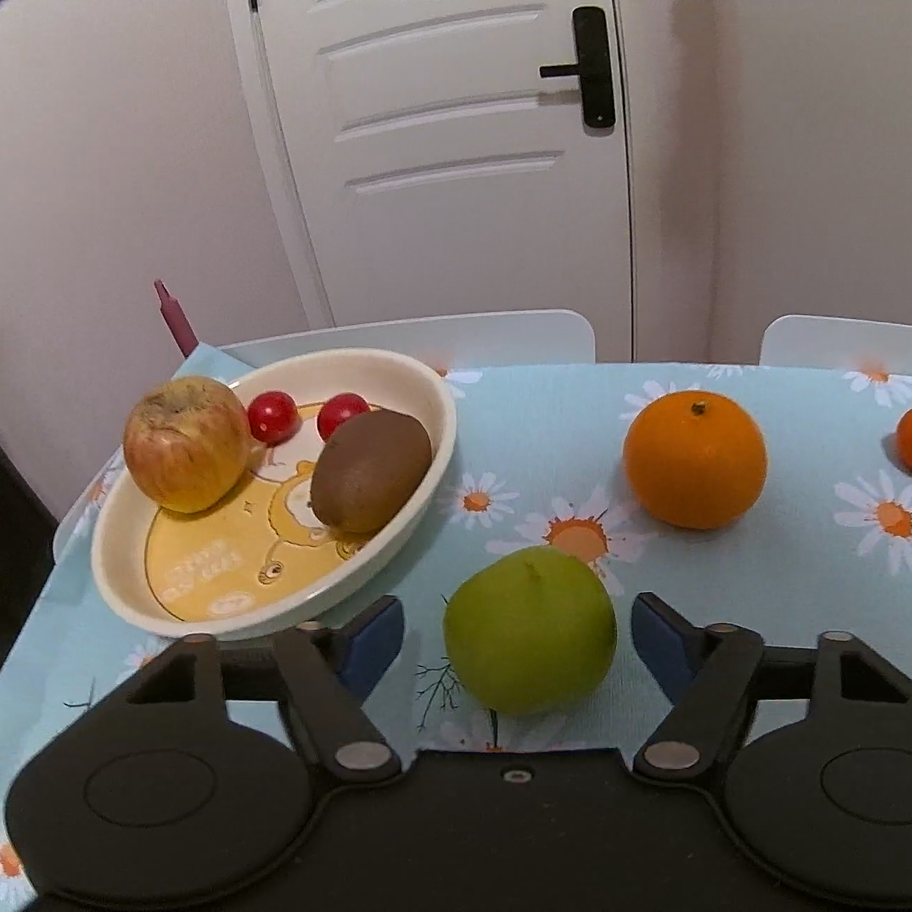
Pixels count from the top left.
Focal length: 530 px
The width of the green apple @ (529, 630) is 5 cm.
The z-distance from the camera to the kiwi @ (371, 469) is 21 cm.
The camera depth at the red-yellow apple @ (185, 453) is 21 cm.
